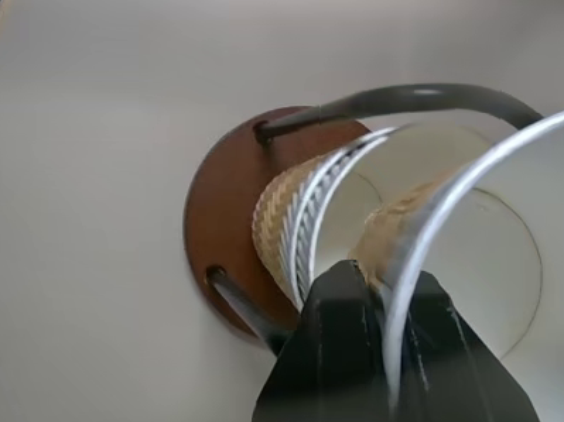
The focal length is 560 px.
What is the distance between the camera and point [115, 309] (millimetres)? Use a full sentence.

Looking through the camera, point [115, 309] is about 228 millimetres away.

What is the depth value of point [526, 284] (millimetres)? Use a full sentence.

Point [526, 284] has a depth from the camera of 134 millimetres.

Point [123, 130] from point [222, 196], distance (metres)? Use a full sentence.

The 3D distance between point [123, 130] and point [222, 196] comes to 0.047 metres.

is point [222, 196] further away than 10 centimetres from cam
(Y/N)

Y

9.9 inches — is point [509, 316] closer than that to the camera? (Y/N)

Y

